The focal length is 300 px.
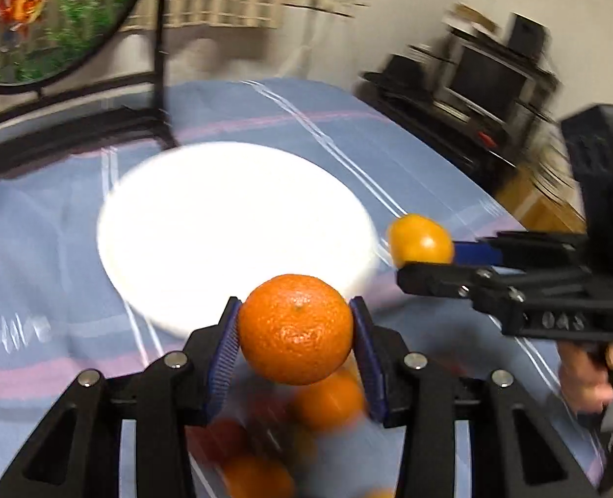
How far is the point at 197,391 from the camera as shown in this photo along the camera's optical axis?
0.07m

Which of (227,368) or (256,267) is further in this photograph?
(256,267)

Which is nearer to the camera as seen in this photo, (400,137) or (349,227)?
(349,227)

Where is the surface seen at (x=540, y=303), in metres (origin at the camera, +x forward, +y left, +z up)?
(0.090, -0.091, -0.023)

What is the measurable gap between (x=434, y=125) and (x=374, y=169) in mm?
831

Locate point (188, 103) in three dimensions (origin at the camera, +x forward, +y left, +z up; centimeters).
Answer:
(45.7, 20.6, 25.4)

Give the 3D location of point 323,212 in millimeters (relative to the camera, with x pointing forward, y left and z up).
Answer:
(329, -19, 40)

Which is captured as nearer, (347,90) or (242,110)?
(242,110)

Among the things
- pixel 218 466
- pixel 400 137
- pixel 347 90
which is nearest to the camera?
pixel 218 466

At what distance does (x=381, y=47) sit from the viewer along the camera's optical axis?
117.2cm

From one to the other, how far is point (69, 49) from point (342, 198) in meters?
0.38

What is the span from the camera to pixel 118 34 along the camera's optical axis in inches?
24.69

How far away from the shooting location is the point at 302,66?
3.456ft

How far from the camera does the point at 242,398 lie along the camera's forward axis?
18.3 centimetres

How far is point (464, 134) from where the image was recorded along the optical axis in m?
0.93

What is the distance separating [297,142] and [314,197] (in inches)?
5.03

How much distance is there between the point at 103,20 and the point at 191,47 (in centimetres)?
74.2

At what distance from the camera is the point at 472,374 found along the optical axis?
0.23 metres

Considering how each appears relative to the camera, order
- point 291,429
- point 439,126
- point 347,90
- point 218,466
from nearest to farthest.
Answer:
point 218,466, point 291,429, point 439,126, point 347,90

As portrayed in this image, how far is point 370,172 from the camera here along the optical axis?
40.5 cm

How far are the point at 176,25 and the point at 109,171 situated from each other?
685 mm

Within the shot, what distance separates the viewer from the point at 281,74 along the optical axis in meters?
1.04

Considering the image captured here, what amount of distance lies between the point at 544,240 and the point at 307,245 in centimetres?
21.1
